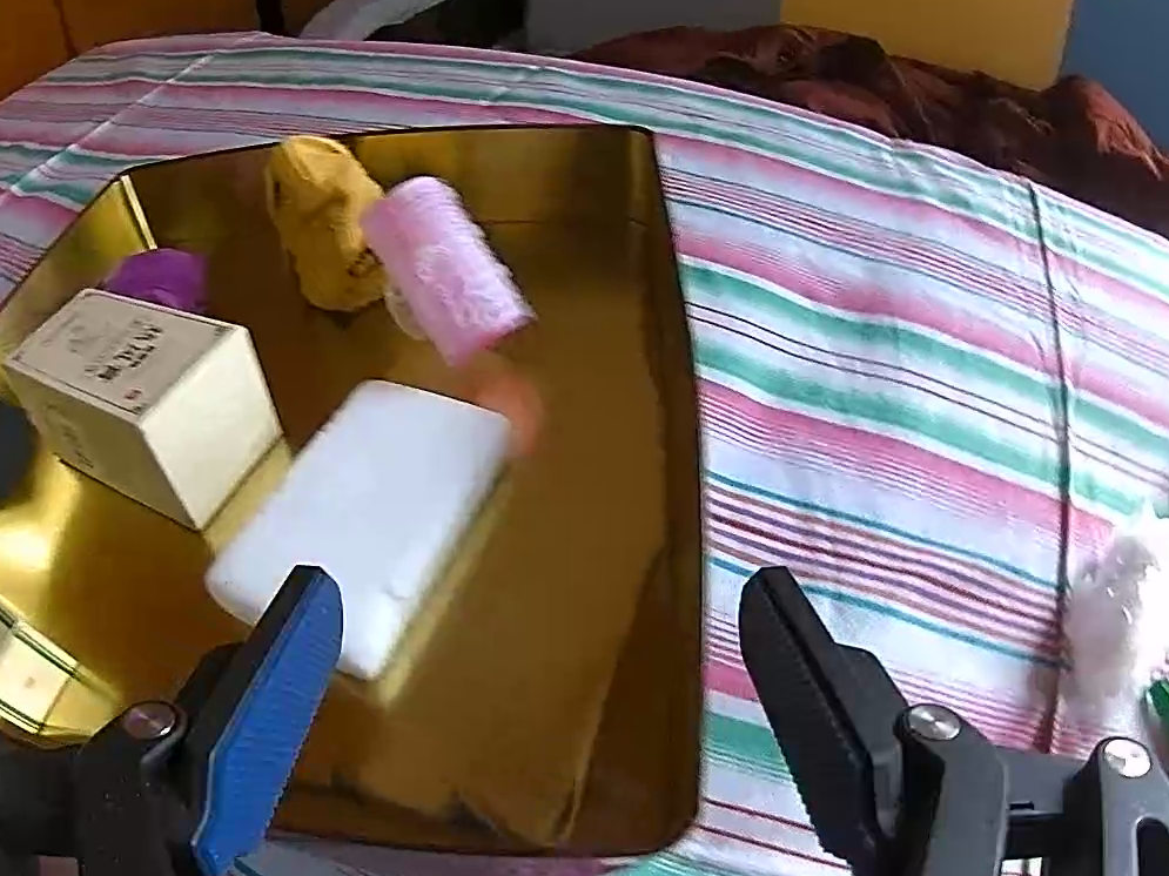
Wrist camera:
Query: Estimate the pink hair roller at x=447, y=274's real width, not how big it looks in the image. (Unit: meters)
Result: 0.036 m
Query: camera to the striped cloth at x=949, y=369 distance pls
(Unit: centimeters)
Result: 26.8 cm
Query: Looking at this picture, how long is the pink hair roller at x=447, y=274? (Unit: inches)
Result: 2.6 in
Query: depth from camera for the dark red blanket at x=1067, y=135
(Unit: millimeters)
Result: 553 mm
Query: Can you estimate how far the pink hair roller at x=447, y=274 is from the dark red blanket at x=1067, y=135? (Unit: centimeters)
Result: 67.6 cm
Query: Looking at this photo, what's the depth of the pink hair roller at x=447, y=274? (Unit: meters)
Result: 0.245 m
